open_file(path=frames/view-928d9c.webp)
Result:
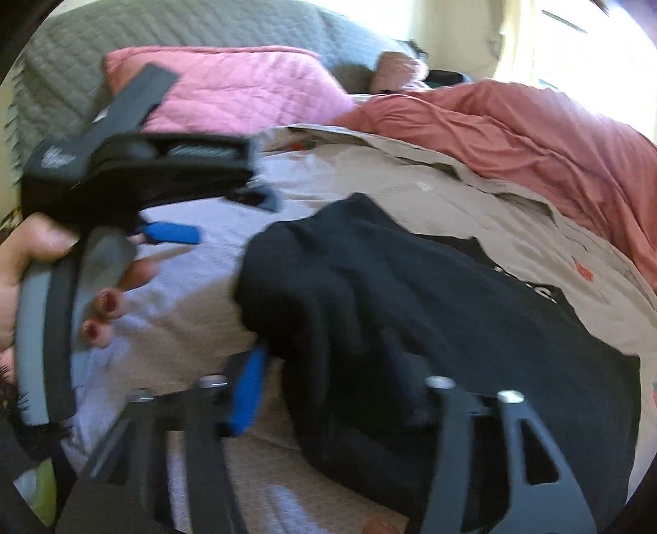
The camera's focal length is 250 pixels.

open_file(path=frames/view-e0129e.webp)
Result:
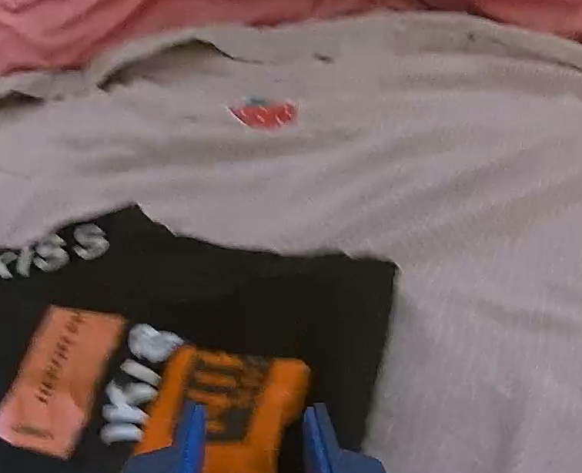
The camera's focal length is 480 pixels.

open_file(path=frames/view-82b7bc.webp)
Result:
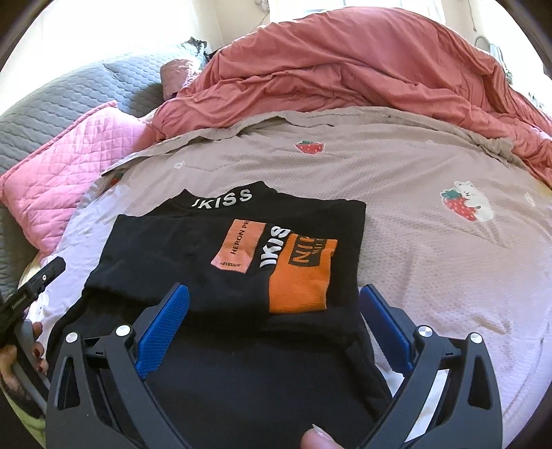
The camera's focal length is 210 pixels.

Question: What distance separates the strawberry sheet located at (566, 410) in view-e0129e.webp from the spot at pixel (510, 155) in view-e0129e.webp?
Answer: about 192 millimetres

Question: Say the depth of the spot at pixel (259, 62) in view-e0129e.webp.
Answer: about 452 millimetres

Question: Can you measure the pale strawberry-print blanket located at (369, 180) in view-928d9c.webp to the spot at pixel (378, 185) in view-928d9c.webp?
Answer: about 18 millimetres

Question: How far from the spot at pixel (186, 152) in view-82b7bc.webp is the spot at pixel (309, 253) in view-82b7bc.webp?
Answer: about 465 millimetres

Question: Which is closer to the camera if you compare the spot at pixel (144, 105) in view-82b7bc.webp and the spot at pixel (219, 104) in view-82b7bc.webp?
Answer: the spot at pixel (219, 104) in view-82b7bc.webp

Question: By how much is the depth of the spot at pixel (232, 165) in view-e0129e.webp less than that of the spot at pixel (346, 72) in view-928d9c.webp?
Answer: 523 millimetres

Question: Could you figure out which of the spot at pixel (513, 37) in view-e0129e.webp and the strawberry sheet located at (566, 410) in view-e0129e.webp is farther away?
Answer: the spot at pixel (513, 37) in view-e0129e.webp

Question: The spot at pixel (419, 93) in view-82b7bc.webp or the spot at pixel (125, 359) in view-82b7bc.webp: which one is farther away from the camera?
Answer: the spot at pixel (419, 93) in view-82b7bc.webp

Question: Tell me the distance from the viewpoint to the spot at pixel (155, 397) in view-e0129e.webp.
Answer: about 163 millimetres

